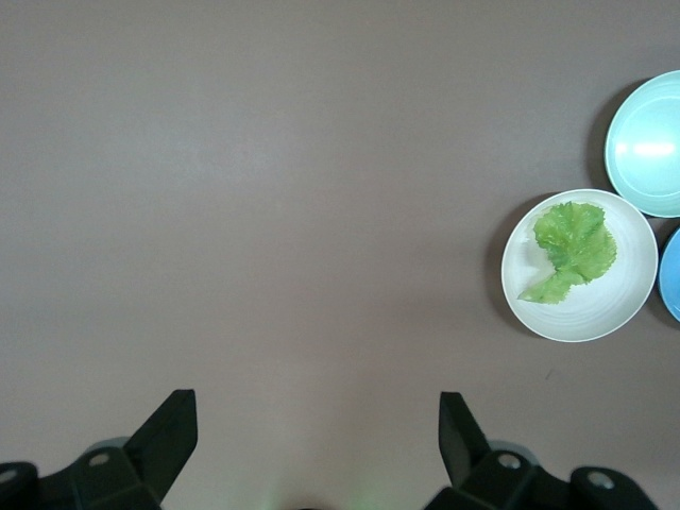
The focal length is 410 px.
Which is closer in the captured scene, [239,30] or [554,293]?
[239,30]

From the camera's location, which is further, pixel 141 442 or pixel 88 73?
pixel 88 73

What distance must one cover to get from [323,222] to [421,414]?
345mm

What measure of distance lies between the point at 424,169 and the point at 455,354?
0.288m

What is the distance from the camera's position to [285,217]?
2.009ft

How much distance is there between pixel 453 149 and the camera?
59.3 cm

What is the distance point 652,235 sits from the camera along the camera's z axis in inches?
22.71

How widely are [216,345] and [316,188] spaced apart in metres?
0.291

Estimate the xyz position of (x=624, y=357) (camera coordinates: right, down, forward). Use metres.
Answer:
(0.440, 0.154, 0.639)

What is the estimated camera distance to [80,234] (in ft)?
2.039

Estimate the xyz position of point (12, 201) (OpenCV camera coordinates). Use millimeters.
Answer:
(-499, -88, 615)

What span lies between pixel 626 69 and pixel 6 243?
94.5 centimetres

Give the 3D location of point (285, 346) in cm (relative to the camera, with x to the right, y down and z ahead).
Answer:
(-9.1, 13.7, 64.5)

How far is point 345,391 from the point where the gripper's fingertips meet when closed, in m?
0.513

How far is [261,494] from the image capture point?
68.8 centimetres

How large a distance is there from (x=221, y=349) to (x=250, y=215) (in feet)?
0.711

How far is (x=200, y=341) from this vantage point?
2.120ft

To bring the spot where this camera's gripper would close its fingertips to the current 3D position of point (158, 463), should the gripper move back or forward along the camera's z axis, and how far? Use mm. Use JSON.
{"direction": "back", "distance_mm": 43}

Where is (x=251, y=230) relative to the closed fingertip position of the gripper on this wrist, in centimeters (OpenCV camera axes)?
(-12.7, -10.6, 45.2)

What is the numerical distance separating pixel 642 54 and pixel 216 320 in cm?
72.5

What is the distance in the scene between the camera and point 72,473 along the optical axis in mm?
101

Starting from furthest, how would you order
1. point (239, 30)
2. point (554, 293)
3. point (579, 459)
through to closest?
1. point (579, 459)
2. point (554, 293)
3. point (239, 30)

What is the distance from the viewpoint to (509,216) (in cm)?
60.7

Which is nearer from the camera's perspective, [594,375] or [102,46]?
[102,46]

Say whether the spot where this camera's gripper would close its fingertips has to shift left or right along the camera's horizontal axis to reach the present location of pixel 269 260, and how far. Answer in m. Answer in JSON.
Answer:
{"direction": "left", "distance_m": 0.102}

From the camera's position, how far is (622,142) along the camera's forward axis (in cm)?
57.7

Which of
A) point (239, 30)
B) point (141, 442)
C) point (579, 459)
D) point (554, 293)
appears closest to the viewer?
point (141, 442)
